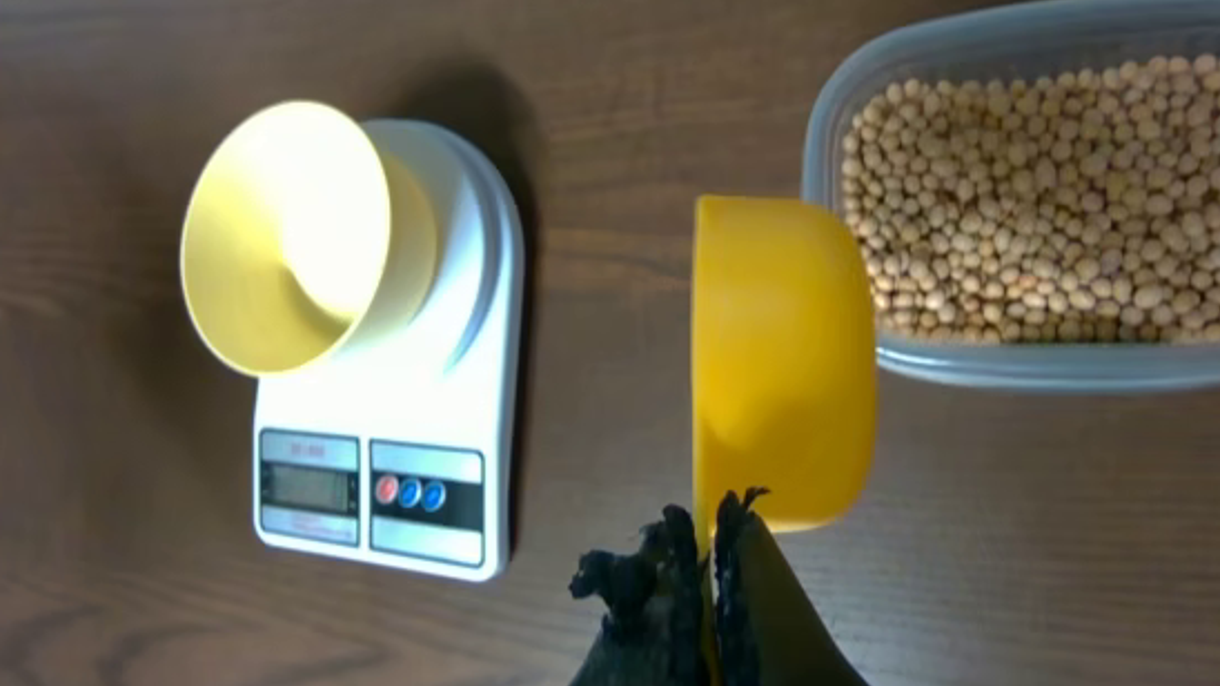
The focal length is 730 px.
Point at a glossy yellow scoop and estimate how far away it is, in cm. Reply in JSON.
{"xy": [784, 317], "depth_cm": 10.9}
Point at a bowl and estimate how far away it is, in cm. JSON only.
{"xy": [1027, 41], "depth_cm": 23.5}
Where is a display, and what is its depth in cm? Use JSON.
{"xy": [315, 488], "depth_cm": 36.7}
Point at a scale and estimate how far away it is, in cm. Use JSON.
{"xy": [384, 428], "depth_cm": 35.2}
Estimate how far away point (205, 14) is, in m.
0.47
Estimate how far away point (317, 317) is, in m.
0.35
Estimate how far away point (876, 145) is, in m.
0.25
